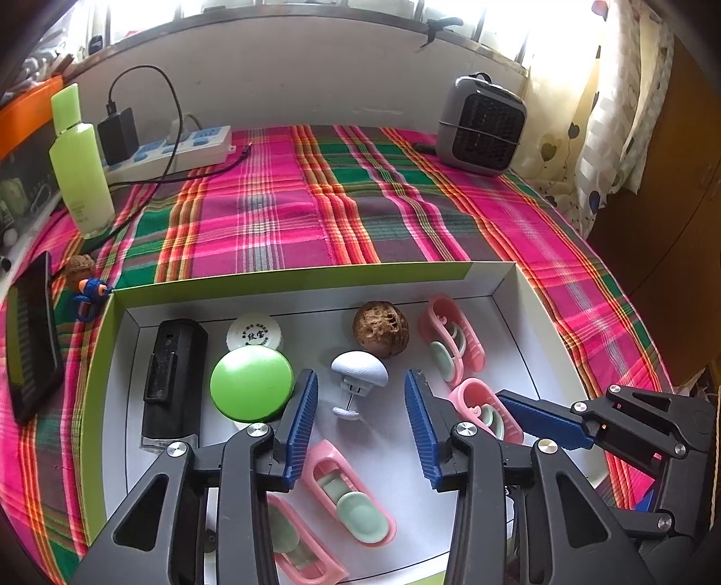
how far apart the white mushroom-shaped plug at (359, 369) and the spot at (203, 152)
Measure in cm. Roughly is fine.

About 29 cm

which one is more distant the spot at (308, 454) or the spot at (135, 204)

The spot at (135, 204)

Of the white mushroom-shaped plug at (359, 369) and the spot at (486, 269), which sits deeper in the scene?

The spot at (486, 269)

